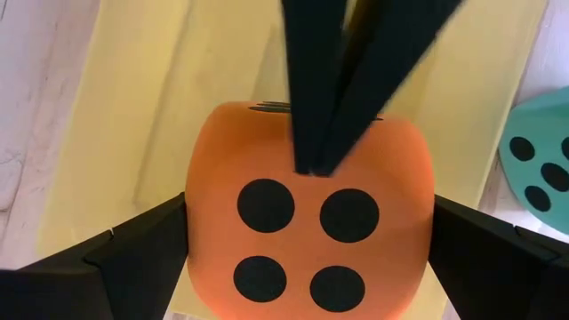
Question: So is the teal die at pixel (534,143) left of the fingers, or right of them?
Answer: right

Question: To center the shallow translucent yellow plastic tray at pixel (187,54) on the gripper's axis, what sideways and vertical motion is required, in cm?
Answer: left by 7 centimetres / up by 5 centimetres

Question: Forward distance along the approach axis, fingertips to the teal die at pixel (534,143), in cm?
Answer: 6 centimetres

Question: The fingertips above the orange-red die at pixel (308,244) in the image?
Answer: yes

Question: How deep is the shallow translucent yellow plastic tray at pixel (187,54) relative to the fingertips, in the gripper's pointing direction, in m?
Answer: 0.11 metres

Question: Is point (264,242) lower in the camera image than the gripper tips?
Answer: yes

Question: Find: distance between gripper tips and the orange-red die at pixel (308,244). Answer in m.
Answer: 0.02 metres

